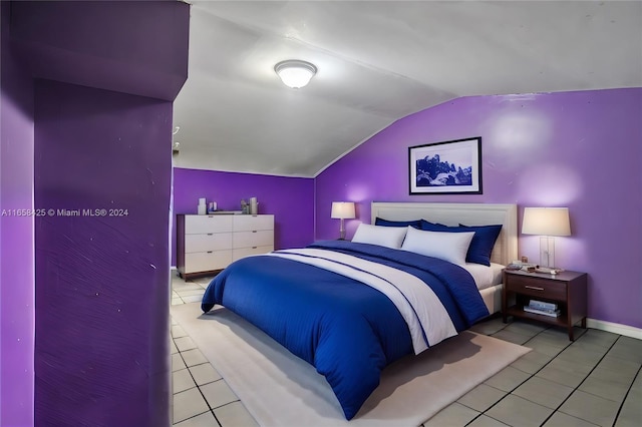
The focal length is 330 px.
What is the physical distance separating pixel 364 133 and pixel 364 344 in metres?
3.54

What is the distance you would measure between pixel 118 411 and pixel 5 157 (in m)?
0.93

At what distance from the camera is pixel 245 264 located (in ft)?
10.0

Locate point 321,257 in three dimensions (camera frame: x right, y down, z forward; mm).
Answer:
(5, 400, 3062)

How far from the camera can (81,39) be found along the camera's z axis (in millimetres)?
1009

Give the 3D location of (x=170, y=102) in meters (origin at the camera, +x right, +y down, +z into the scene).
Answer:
(-0.60, -0.44, 1.32)

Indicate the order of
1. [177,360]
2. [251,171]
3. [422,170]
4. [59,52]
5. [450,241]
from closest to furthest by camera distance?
[59,52] < [177,360] < [450,241] < [422,170] < [251,171]

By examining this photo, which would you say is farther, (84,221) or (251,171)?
(251,171)

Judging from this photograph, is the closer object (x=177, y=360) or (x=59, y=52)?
(x=59, y=52)

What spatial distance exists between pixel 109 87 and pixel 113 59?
0.15 m

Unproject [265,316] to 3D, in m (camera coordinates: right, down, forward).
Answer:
(-0.40, 0.75, 2.43)

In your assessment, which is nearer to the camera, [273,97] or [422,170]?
[273,97]

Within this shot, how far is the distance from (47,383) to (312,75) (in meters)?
2.59

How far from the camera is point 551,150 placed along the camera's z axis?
3125mm

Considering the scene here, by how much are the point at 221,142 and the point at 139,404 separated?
3.46 metres

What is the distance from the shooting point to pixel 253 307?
2.59m

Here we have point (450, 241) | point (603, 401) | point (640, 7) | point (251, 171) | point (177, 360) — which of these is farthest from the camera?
point (251, 171)

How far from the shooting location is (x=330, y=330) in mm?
1890

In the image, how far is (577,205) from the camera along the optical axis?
2.97 metres

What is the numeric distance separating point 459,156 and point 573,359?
2271mm

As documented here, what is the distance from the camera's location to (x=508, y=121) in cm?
343

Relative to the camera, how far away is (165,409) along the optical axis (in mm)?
1323

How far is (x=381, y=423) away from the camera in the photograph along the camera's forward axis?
1643 mm
